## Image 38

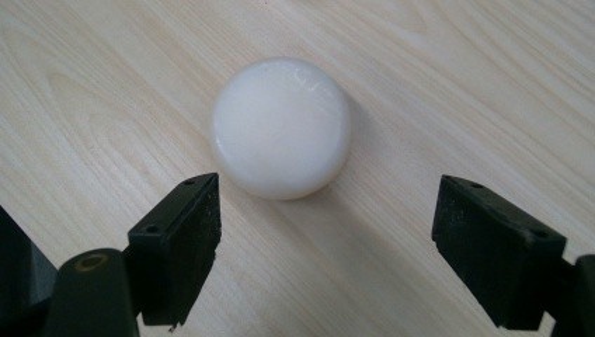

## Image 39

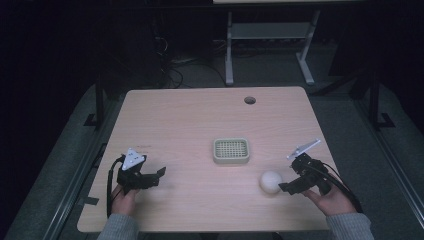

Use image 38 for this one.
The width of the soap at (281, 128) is 0.06 m.
